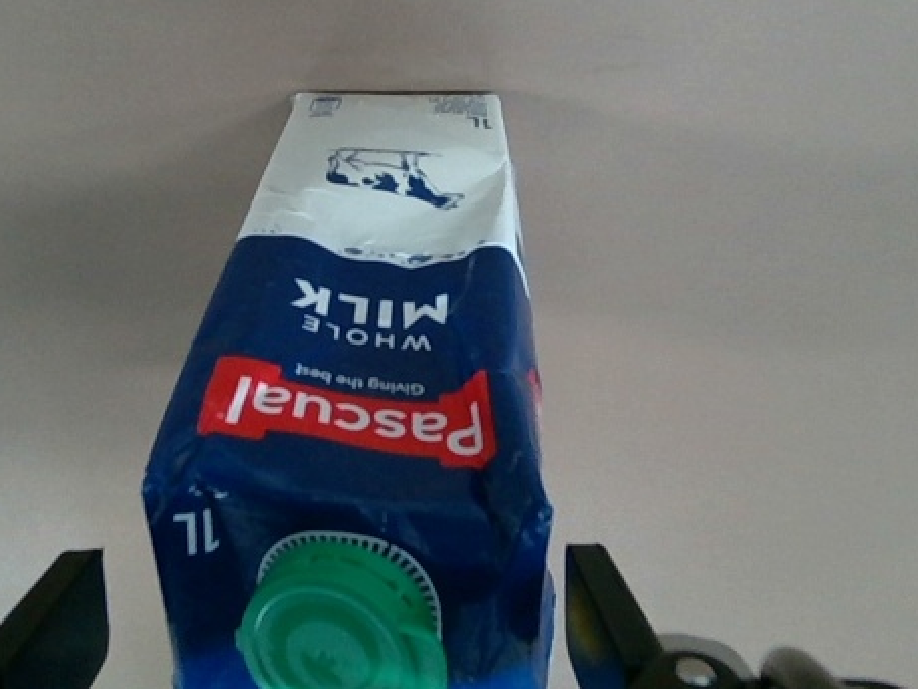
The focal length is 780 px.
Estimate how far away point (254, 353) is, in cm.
15.5
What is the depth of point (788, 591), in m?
0.407
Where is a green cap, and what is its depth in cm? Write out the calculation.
Pixel: (339, 629)
Endpoints: (238, 635), (437, 635)
Size in the image = 437 - 238 = 199 px
Physical size ~ 3.2 cm
Depth = focal length * physical size / size in the image = 780 * 3.2 / 199 = 12.5 cm
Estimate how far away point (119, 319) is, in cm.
33.8
